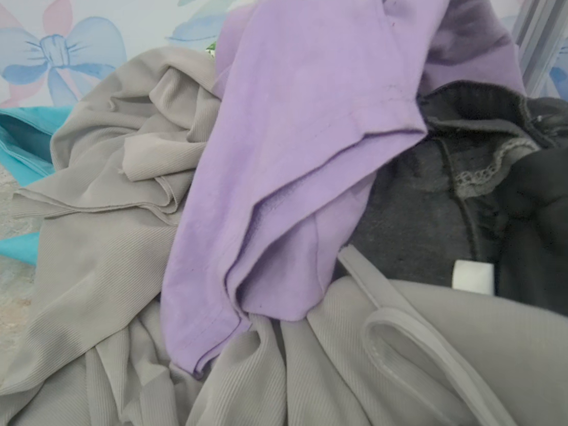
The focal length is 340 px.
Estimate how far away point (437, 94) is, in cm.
24.1
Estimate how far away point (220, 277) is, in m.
0.162
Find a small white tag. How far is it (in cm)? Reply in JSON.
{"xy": [470, 274], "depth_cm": 13.1}
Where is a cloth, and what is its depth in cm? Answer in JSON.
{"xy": [327, 58], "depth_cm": 15.4}
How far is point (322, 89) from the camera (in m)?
0.148
